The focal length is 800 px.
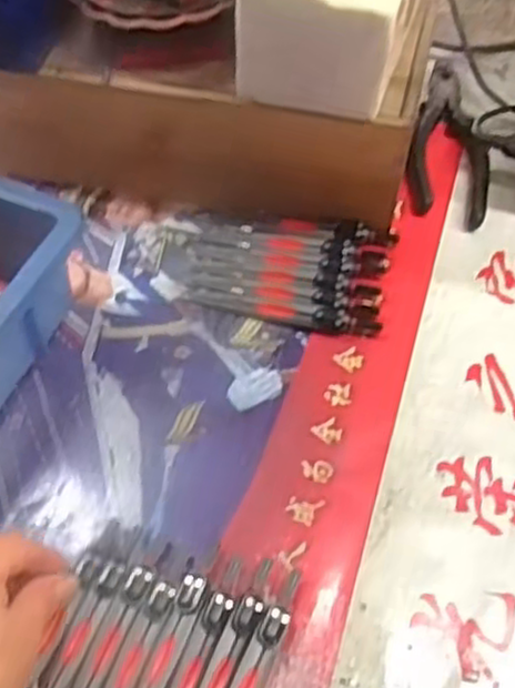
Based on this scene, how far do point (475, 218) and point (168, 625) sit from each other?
0.35 m

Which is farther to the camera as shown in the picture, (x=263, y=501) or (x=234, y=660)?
(x=263, y=501)

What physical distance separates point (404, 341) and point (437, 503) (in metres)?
0.11

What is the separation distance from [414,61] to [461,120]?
0.12 meters

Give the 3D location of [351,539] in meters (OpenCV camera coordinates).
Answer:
(0.051, 0.108, 0.437)

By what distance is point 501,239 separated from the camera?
0.57 metres

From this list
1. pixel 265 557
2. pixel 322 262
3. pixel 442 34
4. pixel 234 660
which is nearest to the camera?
pixel 234 660

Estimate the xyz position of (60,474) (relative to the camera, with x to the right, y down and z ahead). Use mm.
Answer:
(-117, 78, 466)

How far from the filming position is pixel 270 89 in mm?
498

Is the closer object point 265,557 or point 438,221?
point 265,557

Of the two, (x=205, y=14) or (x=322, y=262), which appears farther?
(x=322, y=262)

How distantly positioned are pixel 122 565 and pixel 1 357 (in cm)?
13.9

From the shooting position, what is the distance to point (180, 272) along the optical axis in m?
0.56

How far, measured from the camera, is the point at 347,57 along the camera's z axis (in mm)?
465

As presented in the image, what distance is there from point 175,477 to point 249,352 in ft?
0.32

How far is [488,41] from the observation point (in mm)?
698

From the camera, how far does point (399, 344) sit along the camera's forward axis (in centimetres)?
51.6

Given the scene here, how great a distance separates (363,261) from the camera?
1.812 ft

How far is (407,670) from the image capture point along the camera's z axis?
396 millimetres

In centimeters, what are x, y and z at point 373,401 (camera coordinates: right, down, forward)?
(7.1, 3.6, 49.3)

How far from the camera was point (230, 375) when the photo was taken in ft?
1.65

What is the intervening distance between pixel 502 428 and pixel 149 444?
0.21 meters

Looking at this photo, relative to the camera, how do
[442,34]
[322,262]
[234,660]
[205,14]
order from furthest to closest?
[442,34]
[322,262]
[205,14]
[234,660]
